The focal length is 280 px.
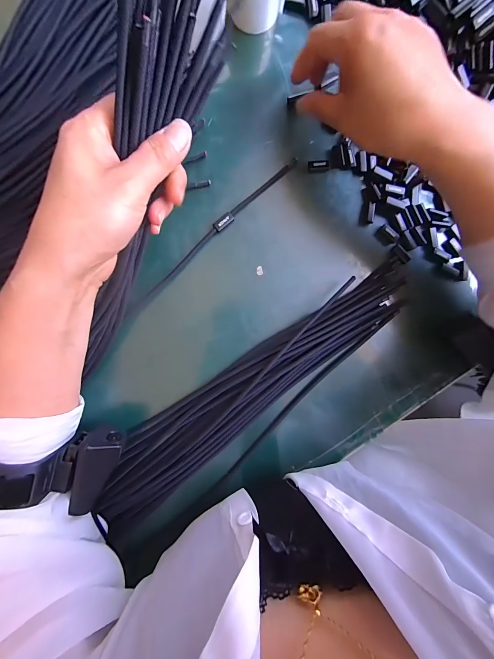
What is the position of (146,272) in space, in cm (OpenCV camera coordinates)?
(-9.1, -5.1, 25.6)

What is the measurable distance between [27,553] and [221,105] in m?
0.372

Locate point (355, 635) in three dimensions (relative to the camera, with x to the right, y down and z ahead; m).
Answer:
(0.059, 0.168, 0.156)

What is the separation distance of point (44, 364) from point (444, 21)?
1.385ft

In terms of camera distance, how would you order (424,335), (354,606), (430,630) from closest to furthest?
(430,630) → (354,606) → (424,335)

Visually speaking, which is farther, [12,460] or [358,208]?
[358,208]

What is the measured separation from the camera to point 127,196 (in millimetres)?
159

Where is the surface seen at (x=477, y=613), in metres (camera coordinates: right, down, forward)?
(0.102, 0.126, 0.126)

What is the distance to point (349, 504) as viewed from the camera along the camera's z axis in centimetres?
20.0

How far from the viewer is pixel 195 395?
268 mm

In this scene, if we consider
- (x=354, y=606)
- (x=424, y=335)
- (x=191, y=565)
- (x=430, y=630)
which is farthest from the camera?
(x=424, y=335)

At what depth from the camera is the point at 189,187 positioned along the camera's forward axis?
0.256 metres

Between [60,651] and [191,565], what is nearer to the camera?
[60,651]

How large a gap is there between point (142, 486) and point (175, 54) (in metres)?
0.316

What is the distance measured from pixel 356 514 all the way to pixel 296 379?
115mm

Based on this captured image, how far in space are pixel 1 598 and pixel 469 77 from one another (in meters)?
0.511

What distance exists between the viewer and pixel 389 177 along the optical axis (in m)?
0.266

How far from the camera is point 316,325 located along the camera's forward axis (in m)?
0.259

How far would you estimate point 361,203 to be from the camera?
272 mm

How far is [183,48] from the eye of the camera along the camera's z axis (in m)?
0.156

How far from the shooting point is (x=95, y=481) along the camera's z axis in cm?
22.0

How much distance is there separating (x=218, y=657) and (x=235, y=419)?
14.9 cm

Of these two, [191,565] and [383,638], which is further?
[191,565]
